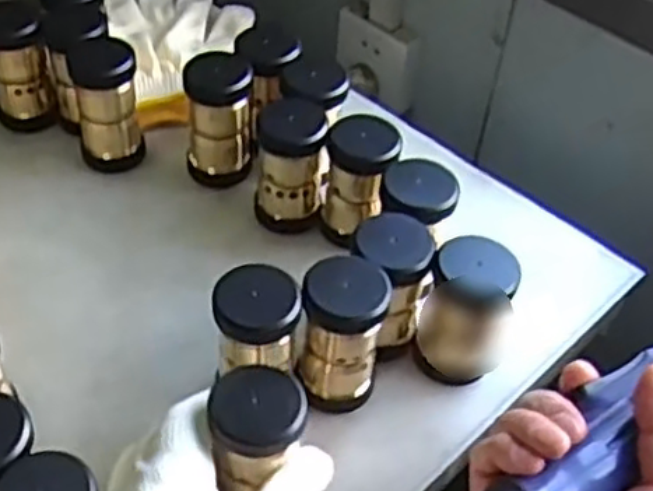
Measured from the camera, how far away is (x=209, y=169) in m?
0.636

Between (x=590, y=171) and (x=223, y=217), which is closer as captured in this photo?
(x=223, y=217)

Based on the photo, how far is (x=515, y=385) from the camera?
53.6 cm

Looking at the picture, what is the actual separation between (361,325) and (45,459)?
0.548ft

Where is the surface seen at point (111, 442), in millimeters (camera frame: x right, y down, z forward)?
(-119, 109, 487)

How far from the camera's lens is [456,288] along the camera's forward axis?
0.491 meters

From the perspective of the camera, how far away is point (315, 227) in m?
0.607

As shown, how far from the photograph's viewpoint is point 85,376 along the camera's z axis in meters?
0.514

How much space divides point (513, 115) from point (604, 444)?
1.429 feet

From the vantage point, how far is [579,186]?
0.793 meters

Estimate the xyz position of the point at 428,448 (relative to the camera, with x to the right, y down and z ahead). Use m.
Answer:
(0.057, 0.114, 0.509)

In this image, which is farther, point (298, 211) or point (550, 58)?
point (550, 58)

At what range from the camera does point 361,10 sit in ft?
2.776

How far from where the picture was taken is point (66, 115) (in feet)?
2.135

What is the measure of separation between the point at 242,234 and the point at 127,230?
0.256ft

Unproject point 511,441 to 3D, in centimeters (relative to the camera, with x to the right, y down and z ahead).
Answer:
(8.3, 8.9, 41.2)

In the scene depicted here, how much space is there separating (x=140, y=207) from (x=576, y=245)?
0.987 ft

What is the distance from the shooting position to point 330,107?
0.593 m

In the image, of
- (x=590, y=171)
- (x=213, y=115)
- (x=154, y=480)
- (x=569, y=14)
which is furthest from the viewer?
(x=590, y=171)

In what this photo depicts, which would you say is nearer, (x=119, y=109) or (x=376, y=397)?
(x=376, y=397)

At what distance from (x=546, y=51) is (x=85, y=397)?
1.519 ft

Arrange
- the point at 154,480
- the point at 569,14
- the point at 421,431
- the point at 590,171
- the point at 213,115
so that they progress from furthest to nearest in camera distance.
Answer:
the point at 590,171
the point at 569,14
the point at 213,115
the point at 421,431
the point at 154,480

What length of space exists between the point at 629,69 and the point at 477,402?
306mm
